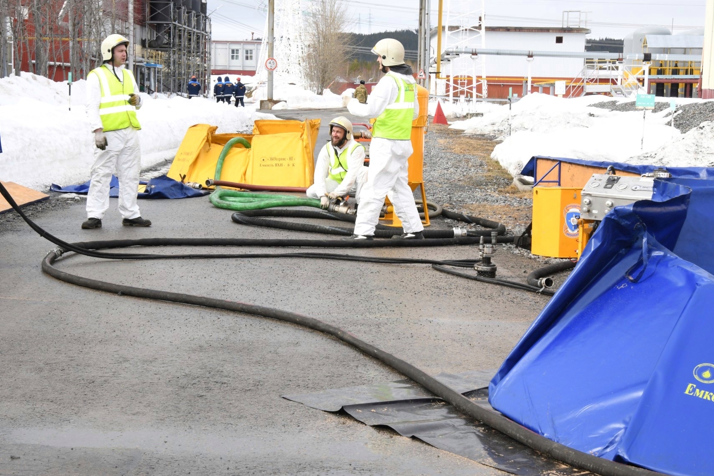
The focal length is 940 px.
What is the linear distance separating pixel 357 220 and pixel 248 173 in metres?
4.95

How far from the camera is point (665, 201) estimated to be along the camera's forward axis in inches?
191

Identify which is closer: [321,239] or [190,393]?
[190,393]

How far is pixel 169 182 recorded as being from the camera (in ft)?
47.3

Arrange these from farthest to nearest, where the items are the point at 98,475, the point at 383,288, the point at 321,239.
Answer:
the point at 321,239 → the point at 383,288 → the point at 98,475

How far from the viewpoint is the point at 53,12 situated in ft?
176

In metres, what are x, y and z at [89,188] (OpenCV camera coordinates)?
(-3.23, -0.59, 11.23)

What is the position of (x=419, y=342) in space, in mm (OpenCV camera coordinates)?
(405, 674, 6067)

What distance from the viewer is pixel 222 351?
5737 millimetres

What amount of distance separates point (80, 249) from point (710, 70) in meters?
38.3

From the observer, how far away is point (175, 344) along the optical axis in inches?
231

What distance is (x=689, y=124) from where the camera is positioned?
23.5 meters

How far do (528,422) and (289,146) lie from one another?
10.6 metres

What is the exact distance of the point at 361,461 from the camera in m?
4.00

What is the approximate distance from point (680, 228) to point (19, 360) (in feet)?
12.6

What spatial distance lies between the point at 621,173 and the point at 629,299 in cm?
476

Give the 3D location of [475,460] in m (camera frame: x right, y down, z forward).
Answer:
(0.51, 0.95, 4.04)

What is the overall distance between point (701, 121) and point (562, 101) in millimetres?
16063

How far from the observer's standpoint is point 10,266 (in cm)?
833

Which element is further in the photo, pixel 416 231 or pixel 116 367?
pixel 416 231

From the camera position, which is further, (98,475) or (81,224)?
(81,224)

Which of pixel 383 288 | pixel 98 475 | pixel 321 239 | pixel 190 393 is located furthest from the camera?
pixel 321 239

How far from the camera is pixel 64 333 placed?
19.8 ft
